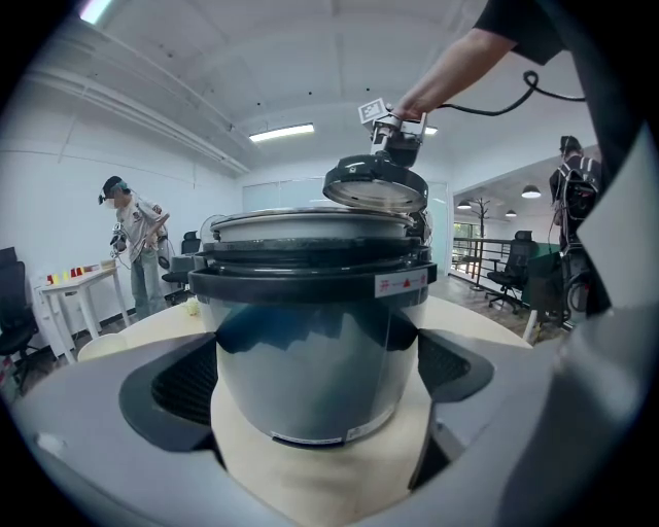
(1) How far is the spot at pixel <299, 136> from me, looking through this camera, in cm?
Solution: Roughly 341.5 centimetres
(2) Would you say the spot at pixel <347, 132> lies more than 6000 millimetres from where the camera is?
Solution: Nope
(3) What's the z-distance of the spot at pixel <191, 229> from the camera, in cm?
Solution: Roughly 252.9 centimetres
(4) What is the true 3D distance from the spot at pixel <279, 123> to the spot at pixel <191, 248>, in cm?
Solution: Roughly 329.8 centimetres
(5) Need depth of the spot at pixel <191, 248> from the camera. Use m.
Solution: Roughly 2.277 metres
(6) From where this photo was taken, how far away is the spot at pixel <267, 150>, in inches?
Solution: Roughly 140.5 inches
